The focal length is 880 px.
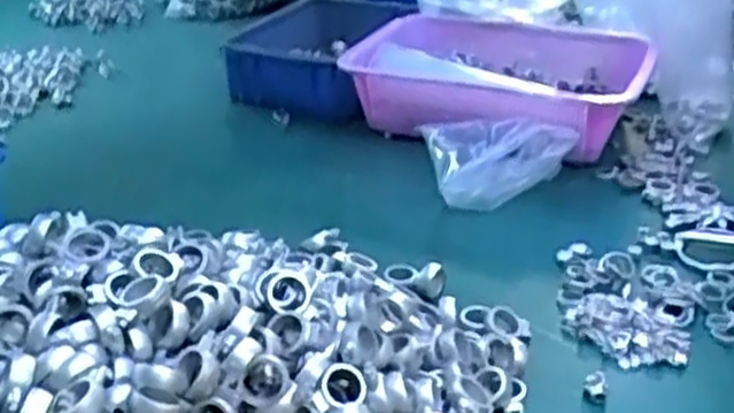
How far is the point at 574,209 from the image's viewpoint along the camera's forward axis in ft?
2.454

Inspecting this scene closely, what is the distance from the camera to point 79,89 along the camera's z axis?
1070mm

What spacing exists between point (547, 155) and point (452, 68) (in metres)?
0.137

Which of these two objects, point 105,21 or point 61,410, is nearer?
point 61,410

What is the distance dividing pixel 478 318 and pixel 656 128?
14.27 inches

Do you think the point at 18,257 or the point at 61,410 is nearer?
the point at 61,410

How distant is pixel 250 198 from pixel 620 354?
0.371 meters

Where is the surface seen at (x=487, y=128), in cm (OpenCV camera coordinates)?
(11.6, -7.5, 84.7)

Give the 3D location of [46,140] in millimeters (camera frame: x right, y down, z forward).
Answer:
(-348, -71, 955)

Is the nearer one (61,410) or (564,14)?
(61,410)

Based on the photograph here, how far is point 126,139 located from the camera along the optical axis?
97.5 centimetres

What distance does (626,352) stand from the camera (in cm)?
58.7

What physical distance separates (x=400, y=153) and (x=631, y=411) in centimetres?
39.8

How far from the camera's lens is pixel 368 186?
82.3 cm

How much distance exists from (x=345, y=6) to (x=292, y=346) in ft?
2.388

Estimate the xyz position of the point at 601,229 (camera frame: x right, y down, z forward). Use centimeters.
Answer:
(18.7, 1.8, 70.6)

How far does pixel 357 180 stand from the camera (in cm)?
83.2

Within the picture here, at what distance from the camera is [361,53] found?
92.8cm

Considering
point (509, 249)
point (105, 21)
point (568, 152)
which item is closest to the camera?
point (509, 249)

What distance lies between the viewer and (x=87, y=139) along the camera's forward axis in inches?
37.92

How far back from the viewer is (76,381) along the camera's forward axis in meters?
0.420

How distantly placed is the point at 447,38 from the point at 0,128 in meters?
0.498

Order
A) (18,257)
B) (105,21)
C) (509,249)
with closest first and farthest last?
1. (18,257)
2. (509,249)
3. (105,21)
